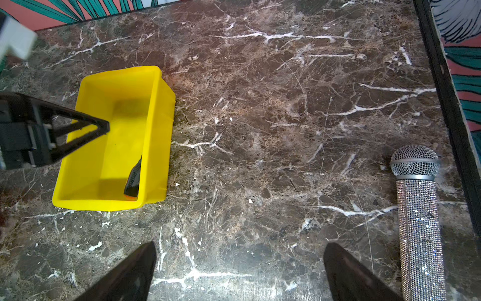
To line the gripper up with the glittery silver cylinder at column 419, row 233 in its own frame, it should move 23.6 centimetres right and 9.4 centimetres down.
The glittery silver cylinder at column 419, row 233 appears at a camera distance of 21.7 centimetres.
